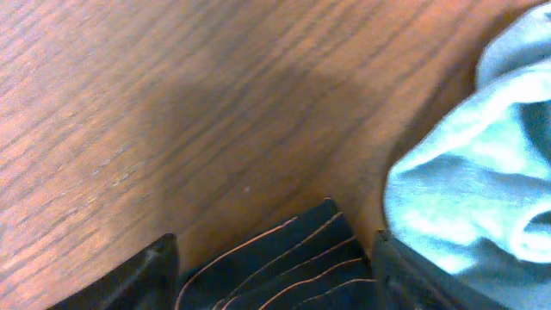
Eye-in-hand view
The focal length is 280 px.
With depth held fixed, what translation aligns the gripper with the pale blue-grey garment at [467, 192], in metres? 0.064 m right, then 0.022 m up
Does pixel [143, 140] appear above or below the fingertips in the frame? Above
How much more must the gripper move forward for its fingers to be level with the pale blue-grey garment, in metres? Approx. 0.005 m
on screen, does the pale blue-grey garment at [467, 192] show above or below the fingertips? Above
